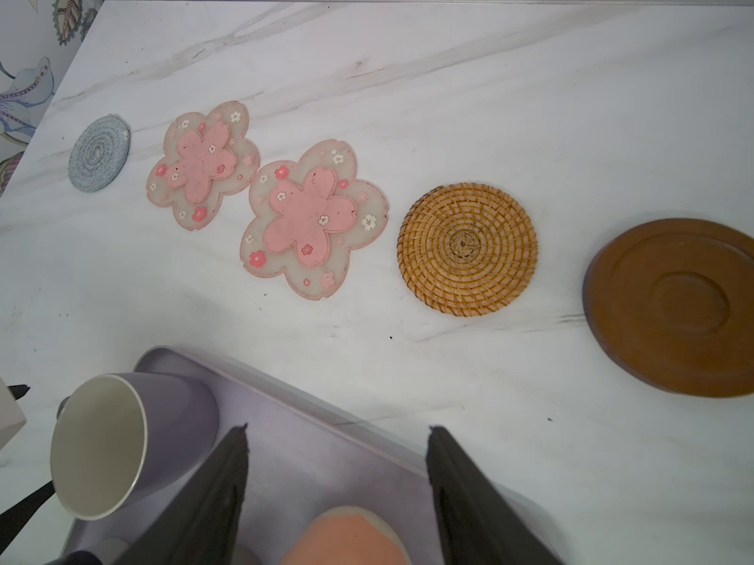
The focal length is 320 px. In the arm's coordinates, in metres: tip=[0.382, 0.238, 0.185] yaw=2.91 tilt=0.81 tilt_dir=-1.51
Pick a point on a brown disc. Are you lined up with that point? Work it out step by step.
Brown disc: at (691, 295)
Going straight down, the gripper lands at: (399, 407)
Gap right in the image ≈ 0.195 m
Gap up in the image ≈ 0.071 m
Image right, in the arm's axes = (cos(yaw), sin(yaw)) = (cos(2.91), sin(2.91)) = (-0.973, 0.230)
Image up, in the arm's axes = (-sin(yaw), cos(yaw)) = (-0.230, -0.973)
Move = gap right × image right + gap up × image up = 0.195 × (-0.973, 0.230) + 0.071 × (-0.230, -0.973) = (-0.206, -0.024) m
Target = tip + move = (0.382, 0.238) + (-0.206, -0.024) = (0.176, 0.214) m
Length of the move = √((-0.206)² + (-0.024)²) = 0.207 m
Lined up (within 0.02 m)? 0.207 ≥ 0.02, so no
